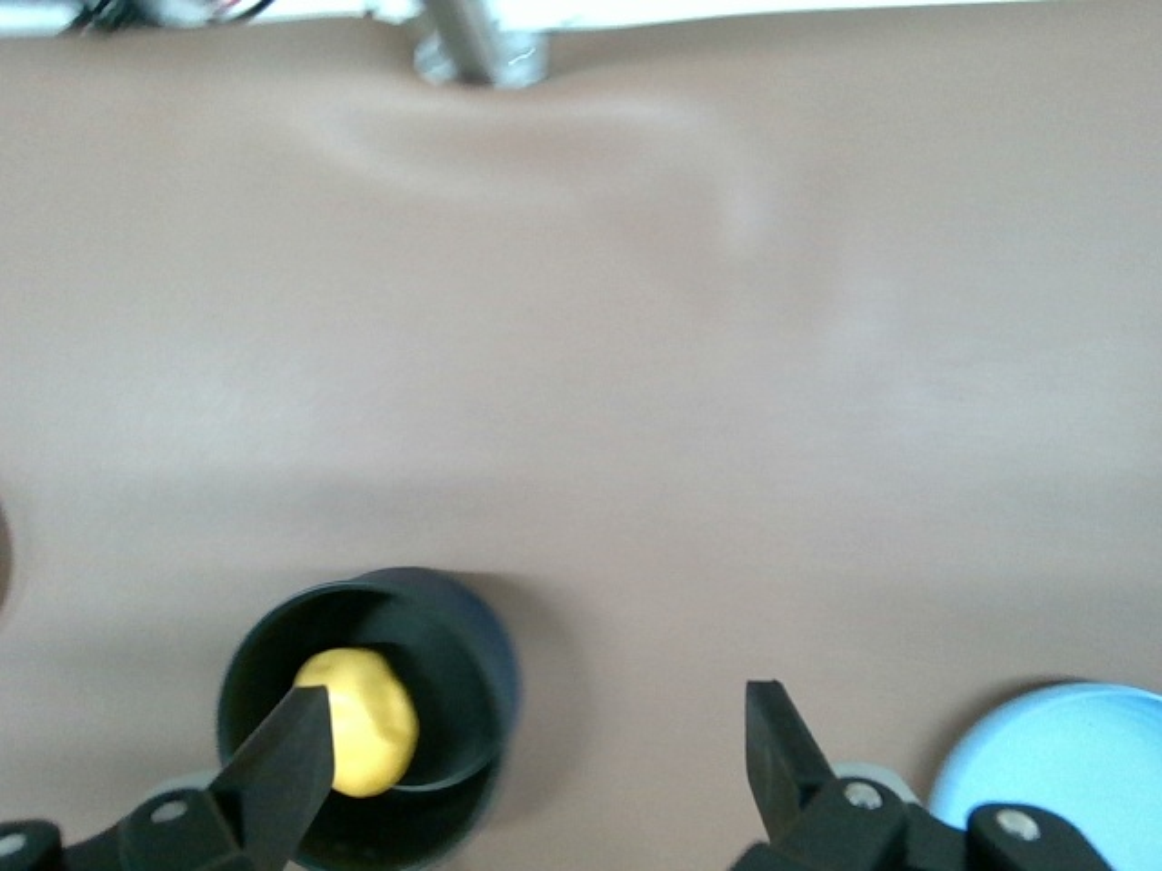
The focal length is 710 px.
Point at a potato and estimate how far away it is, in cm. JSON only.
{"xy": [364, 717], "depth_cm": 43.8}
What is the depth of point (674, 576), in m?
0.47
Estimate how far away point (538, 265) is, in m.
0.48
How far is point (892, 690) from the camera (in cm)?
45.3
